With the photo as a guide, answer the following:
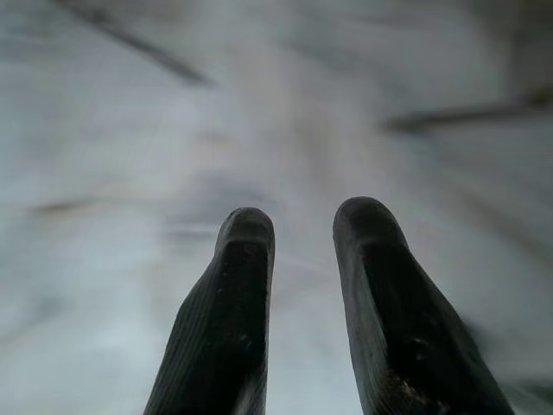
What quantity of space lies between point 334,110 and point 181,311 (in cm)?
82.7

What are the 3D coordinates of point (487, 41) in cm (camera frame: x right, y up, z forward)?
(47.3, 37.6, 79.4)

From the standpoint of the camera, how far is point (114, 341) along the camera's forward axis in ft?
2.628

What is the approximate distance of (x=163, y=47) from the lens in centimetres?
82.2

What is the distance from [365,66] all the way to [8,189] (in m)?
0.901

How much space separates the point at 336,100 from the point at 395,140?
17.2cm

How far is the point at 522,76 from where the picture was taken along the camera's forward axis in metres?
0.777

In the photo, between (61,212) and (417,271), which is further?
(61,212)

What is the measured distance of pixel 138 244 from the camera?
2.649 ft

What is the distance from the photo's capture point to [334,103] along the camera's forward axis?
2.766 ft

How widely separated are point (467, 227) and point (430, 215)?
0.302ft

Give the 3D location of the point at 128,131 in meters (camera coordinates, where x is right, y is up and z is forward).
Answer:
(-0.361, 0.177, 0.822)

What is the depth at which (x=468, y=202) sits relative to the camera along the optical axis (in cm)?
79.1

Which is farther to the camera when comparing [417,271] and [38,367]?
[38,367]

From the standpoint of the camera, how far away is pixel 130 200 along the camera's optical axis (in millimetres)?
817

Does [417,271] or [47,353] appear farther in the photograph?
[47,353]

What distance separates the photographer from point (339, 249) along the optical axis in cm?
9.6

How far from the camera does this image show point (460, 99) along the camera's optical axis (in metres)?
0.787

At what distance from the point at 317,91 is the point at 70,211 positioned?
0.659 meters

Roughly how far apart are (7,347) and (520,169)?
4.085 ft

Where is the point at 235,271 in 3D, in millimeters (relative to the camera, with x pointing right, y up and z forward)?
(-9, -12, 66)
